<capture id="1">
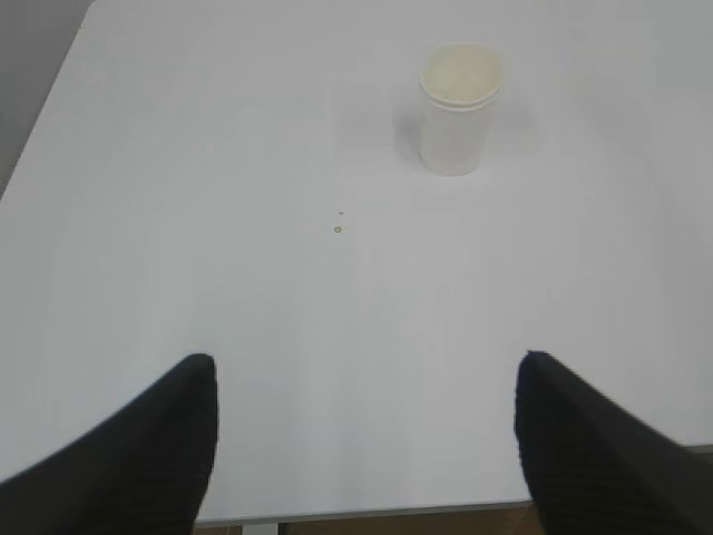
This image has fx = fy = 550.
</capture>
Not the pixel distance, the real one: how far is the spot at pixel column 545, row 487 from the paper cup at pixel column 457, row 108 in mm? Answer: Approx. 348mm.
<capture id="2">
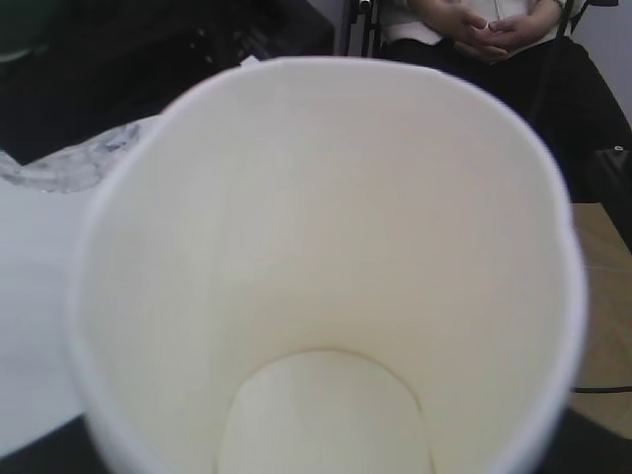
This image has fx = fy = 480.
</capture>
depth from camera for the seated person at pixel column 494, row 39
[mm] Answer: Approx. 1185mm.
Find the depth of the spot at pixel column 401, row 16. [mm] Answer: Approx. 1264mm.
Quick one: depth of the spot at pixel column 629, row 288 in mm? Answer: Approx. 1419mm.
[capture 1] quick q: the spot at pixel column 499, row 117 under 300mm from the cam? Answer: No.
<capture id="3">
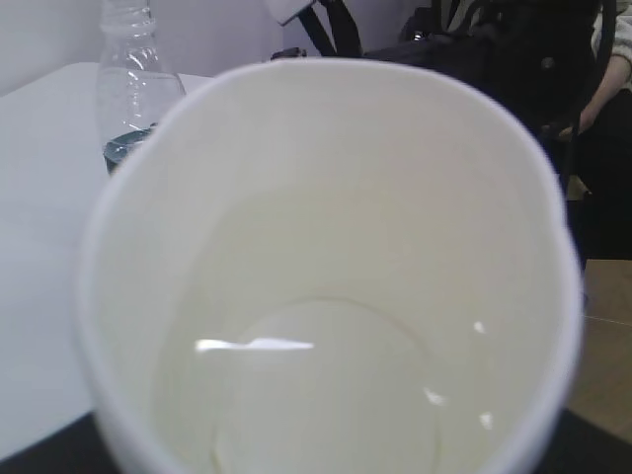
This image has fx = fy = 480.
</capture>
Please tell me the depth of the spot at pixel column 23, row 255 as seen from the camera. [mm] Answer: Approx. 361mm.
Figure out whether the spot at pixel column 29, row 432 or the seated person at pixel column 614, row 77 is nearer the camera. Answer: The spot at pixel column 29, row 432.
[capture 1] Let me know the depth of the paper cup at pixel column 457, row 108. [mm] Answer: Approx. 409mm.
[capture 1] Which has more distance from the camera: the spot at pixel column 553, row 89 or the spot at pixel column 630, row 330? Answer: The spot at pixel column 553, row 89.
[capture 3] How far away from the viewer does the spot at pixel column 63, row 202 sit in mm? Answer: Approx. 421mm.
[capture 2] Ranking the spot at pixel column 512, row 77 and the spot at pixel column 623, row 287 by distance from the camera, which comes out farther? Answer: The spot at pixel column 623, row 287.
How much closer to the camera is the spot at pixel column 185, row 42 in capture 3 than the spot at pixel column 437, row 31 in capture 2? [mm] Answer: 257mm.
